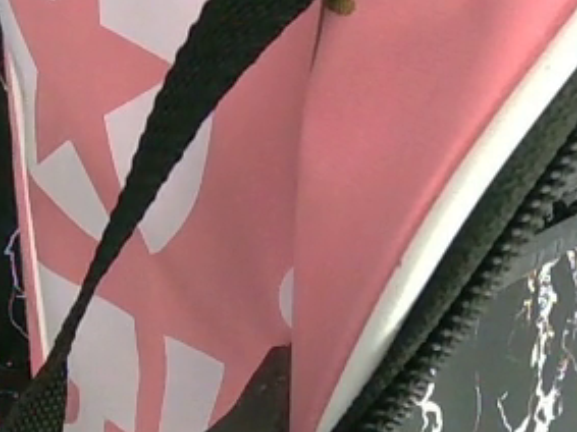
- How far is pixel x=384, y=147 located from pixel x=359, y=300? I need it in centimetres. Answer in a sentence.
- A straight line from pixel x=384, y=147 to pixel x=359, y=300 would be 1.5 centimetres long.
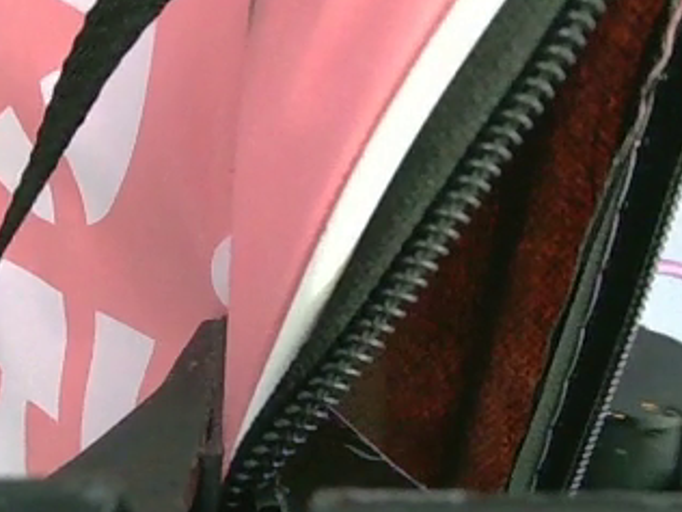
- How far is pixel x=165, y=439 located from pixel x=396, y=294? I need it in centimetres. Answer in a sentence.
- A straight line from pixel x=165, y=439 to pixel x=396, y=294 would be 3.0 centimetres long.
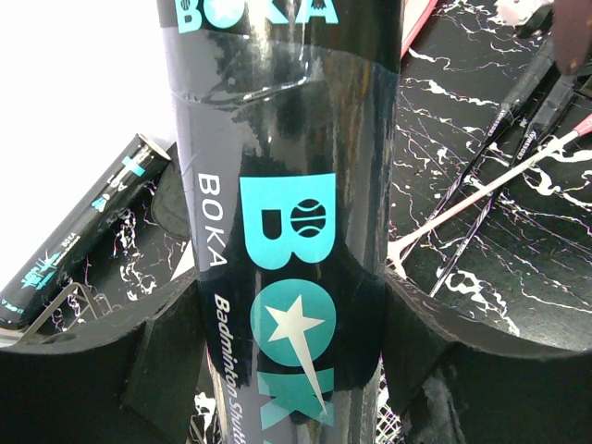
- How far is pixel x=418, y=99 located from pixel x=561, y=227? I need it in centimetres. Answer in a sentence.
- A straight line from pixel x=418, y=99 to pixel x=561, y=227 would be 22.7 centimetres long.
